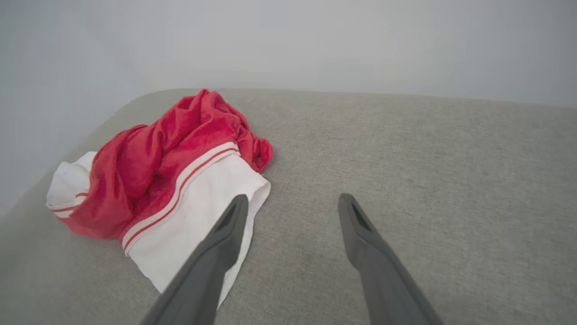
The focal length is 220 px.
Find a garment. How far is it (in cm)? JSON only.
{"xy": [145, 193], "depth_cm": 24.0}
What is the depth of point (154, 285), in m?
0.199
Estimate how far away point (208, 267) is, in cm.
6.9
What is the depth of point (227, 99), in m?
0.403
